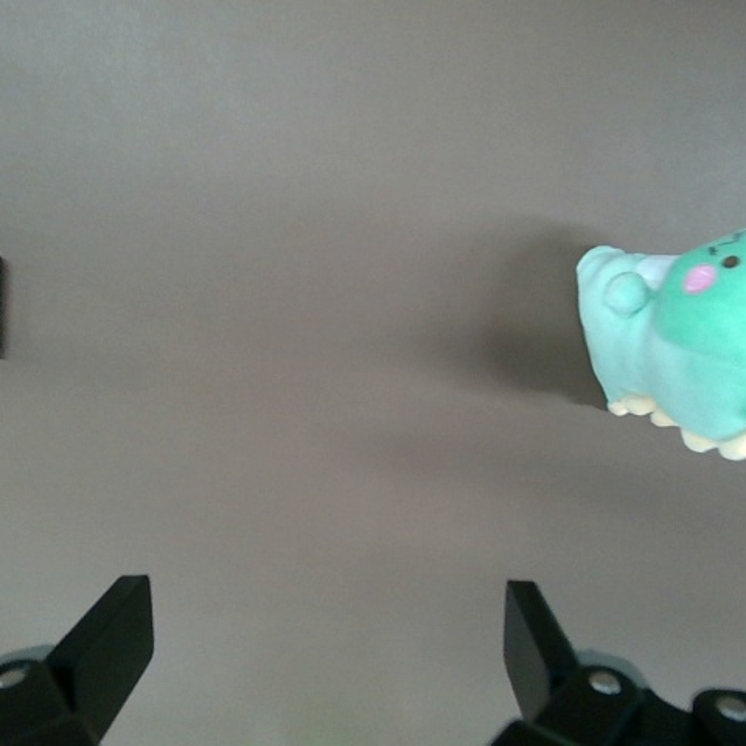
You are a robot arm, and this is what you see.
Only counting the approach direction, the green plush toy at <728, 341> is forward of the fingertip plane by 15.5 centimeters.
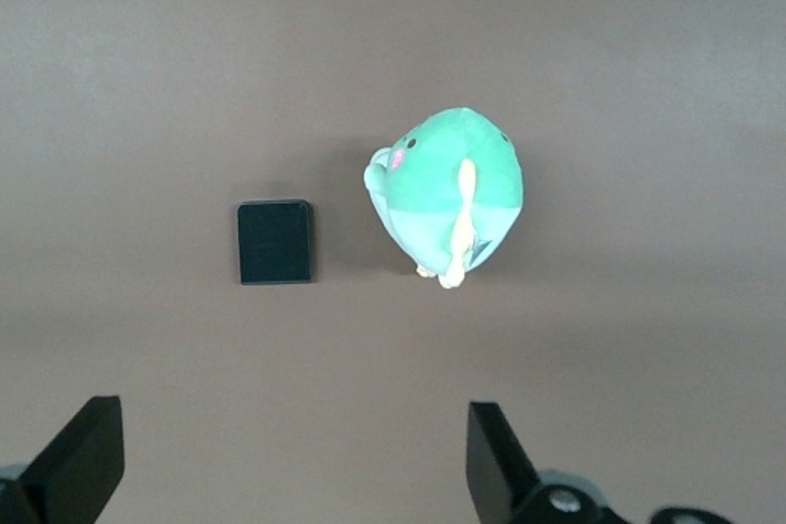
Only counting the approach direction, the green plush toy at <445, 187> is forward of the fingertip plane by 25.3 centimeters.
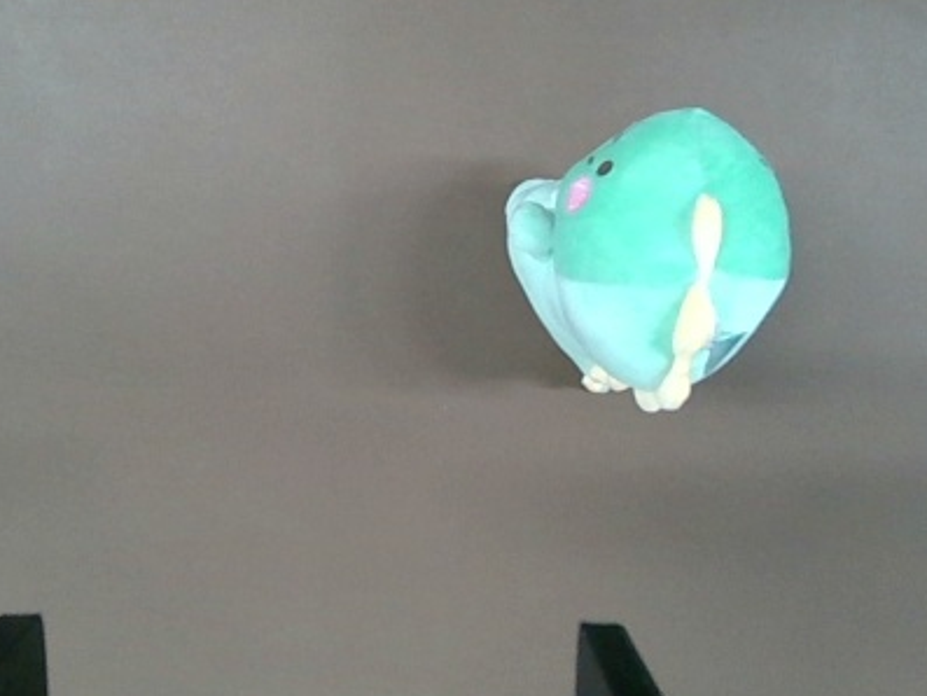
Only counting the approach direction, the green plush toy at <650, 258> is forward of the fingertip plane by 22.0 centimeters.
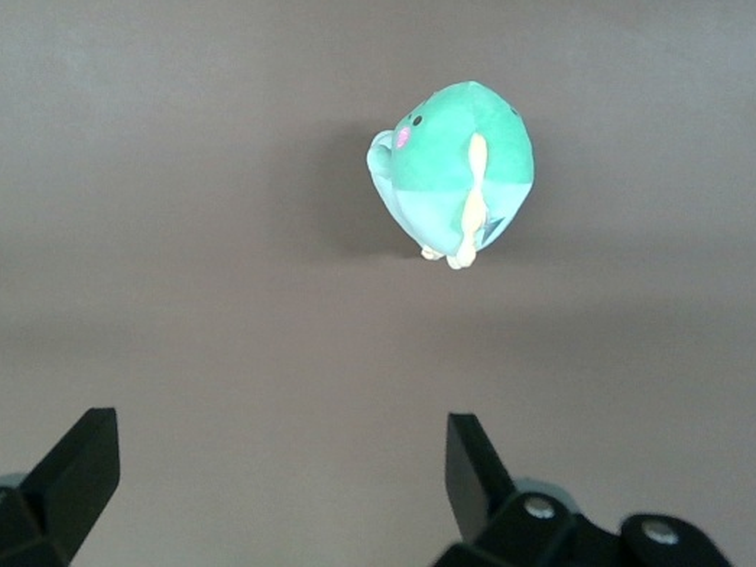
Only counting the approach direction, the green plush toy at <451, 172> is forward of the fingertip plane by 22.3 centimeters.
